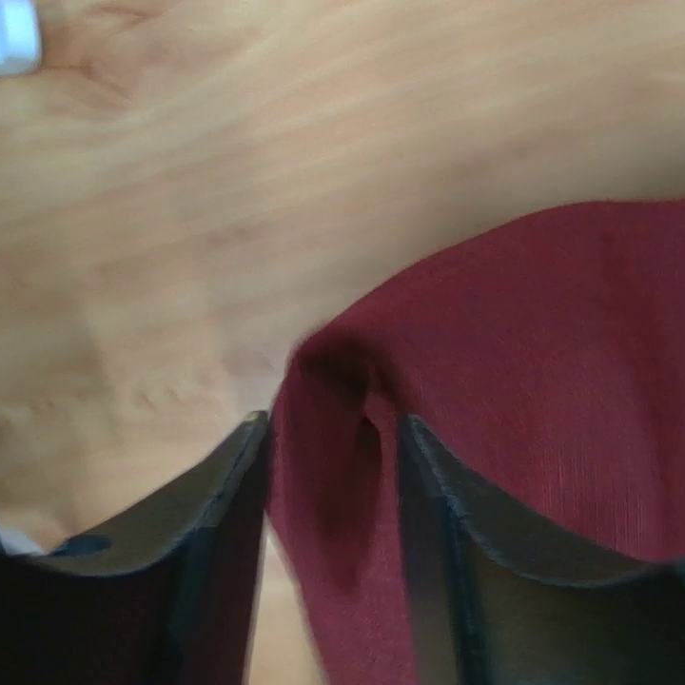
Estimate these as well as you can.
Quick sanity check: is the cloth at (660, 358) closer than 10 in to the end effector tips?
yep
